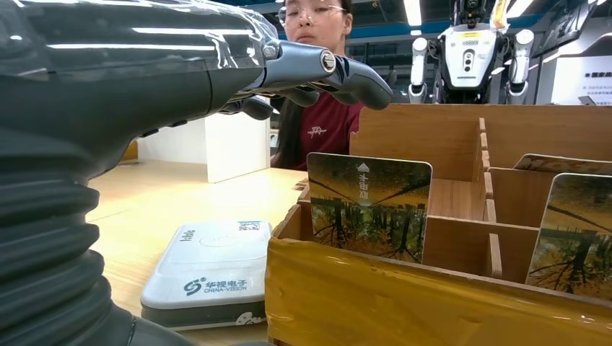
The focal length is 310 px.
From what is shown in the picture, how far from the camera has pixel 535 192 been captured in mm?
143

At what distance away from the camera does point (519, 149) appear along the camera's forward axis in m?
0.20
